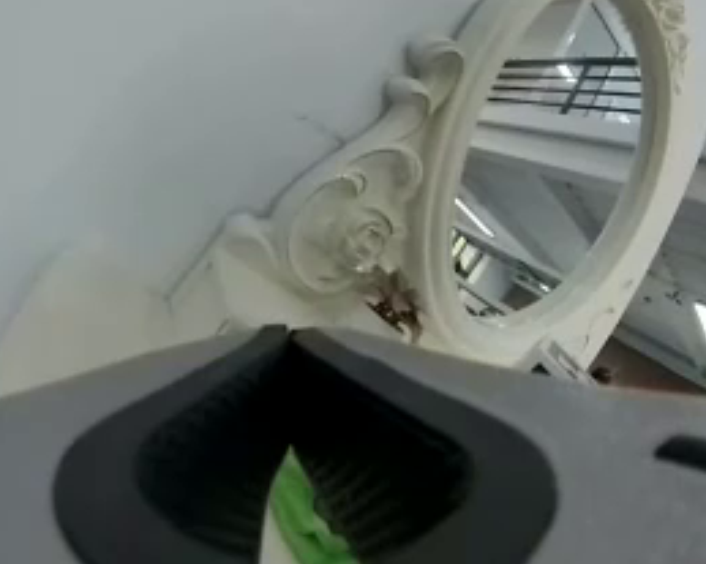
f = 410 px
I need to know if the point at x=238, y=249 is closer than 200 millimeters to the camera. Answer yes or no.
no
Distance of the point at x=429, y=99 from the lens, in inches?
about 16.2 inches
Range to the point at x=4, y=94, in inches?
about 10.6 inches
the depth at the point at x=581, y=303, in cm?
about 70.6 centimeters
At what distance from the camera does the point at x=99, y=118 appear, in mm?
about 318 millimeters
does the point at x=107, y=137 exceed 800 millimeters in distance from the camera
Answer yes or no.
no
